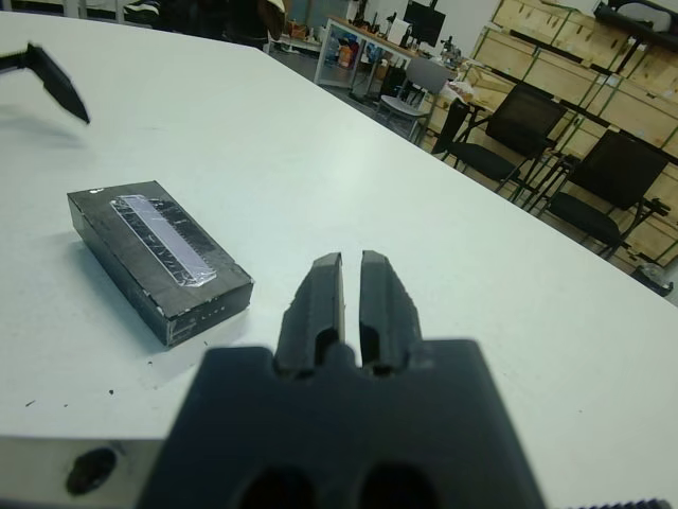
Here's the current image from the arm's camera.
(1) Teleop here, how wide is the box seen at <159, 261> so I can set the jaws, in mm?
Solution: 63 mm
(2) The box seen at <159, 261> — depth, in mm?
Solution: 188 mm
